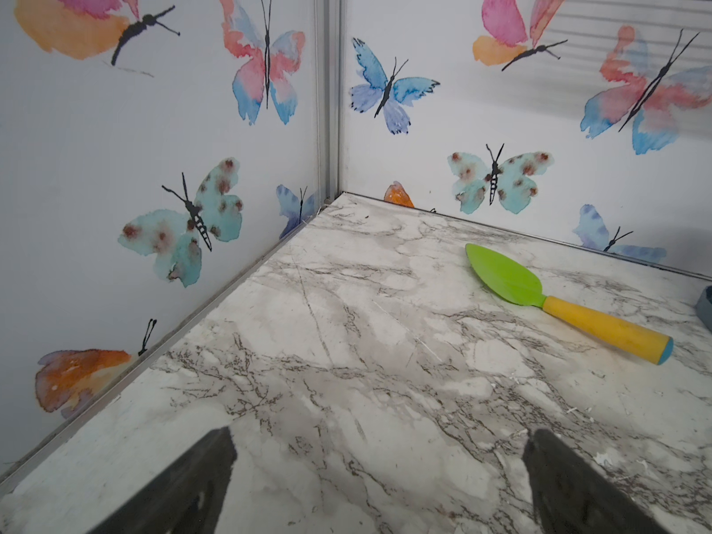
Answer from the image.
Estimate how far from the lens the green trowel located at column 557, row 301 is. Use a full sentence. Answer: Along the camera's viewing axis, the green trowel located at column 557, row 301 is 0.300 meters out.
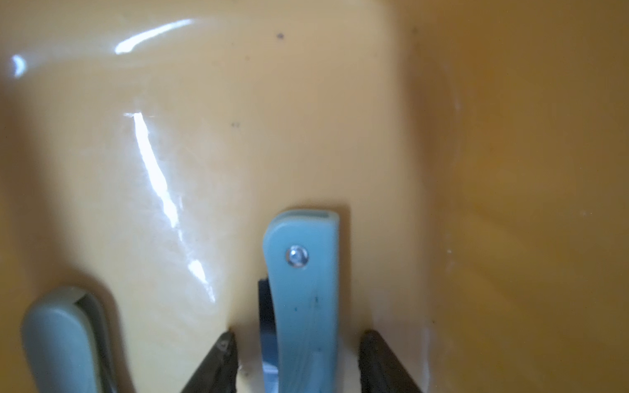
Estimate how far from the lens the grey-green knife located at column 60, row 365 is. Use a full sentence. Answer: Along the camera's viewing axis, the grey-green knife located at column 60, row 365 is 0.083 meters out.
